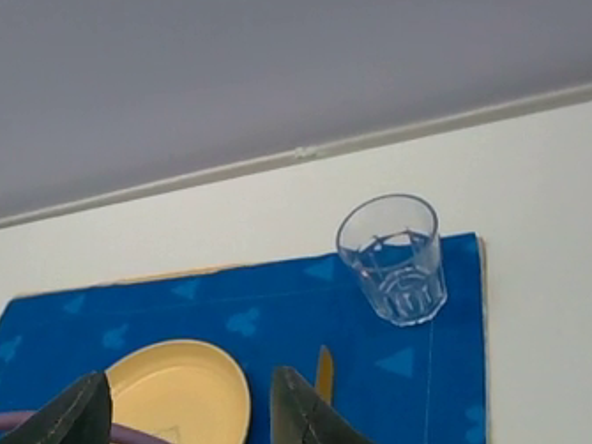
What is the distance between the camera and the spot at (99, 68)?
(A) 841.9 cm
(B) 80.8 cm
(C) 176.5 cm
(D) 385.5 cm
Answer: (B) 80.8 cm
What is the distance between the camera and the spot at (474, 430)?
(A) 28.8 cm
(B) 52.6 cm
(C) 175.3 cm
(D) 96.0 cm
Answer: (B) 52.6 cm
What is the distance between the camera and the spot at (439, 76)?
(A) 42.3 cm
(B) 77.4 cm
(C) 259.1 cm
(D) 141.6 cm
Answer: (B) 77.4 cm
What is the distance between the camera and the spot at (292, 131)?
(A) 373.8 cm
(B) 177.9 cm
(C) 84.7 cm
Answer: (C) 84.7 cm
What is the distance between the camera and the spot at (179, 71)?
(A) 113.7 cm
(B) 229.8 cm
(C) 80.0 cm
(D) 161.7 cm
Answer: (C) 80.0 cm
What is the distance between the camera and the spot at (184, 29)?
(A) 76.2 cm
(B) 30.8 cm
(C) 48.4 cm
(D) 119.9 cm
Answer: (A) 76.2 cm
